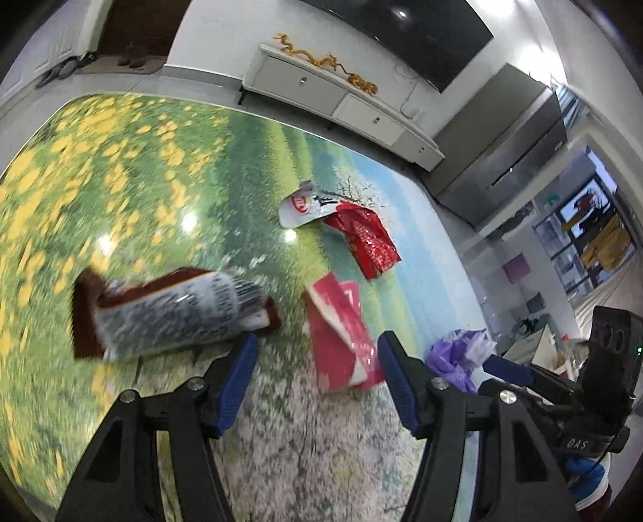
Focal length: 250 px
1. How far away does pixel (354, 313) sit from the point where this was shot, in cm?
Pixel (354, 313) lies at roughly 14.0 cm from the camera.
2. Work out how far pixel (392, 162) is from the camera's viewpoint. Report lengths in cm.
Looking through the camera, pixel (392, 162) is about 200.2 cm away.
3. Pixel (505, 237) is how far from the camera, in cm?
The distance between the lens and pixel (505, 237) is 323.3 cm.
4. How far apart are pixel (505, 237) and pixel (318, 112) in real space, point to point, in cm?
The direct distance between pixel (505, 237) and pixel (318, 112) works out to 364.8 cm.
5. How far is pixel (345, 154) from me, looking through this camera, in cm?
From the lens, pixel (345, 154) is about 32.6 cm away.
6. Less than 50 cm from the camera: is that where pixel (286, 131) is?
Yes.
